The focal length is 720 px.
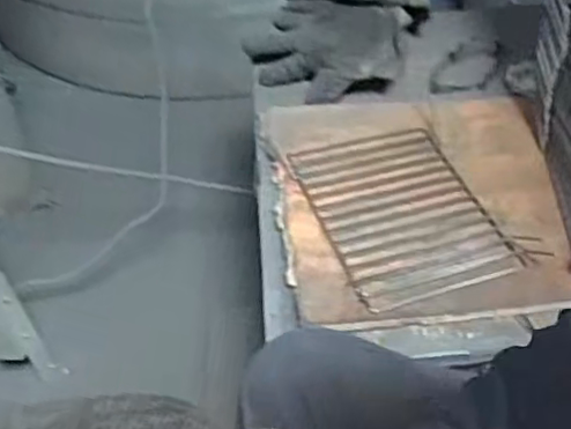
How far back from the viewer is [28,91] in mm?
1955

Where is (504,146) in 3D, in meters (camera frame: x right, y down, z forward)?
(0.287, -0.090, 0.932)

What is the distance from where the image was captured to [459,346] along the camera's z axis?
2.329ft

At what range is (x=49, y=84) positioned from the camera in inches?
75.76

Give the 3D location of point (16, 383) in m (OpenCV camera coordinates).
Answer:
(-0.426, 0.277, 1.229)

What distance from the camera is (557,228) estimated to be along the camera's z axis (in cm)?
82.7

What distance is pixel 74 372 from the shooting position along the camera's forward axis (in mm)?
1297

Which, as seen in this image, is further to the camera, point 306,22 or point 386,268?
point 306,22

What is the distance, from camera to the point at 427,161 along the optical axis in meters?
0.906

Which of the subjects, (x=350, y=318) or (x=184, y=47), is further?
(x=184, y=47)

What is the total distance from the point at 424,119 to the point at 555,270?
307 mm

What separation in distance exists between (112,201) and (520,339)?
3.430ft

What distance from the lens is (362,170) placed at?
34.97 inches

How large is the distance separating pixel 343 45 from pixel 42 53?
1028mm

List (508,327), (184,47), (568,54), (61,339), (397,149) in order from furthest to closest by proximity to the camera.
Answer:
(184,47) > (61,339) > (397,149) > (568,54) > (508,327)

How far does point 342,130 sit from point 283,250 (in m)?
0.217

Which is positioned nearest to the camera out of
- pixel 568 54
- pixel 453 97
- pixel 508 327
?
pixel 508 327

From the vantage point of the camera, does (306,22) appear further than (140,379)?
No

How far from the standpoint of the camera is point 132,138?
6.550 ft

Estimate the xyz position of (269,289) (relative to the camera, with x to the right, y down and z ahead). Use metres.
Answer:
(-0.015, 0.080, 0.767)

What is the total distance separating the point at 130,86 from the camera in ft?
5.968

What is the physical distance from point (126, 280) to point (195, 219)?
179mm

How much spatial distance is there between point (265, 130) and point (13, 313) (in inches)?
20.66
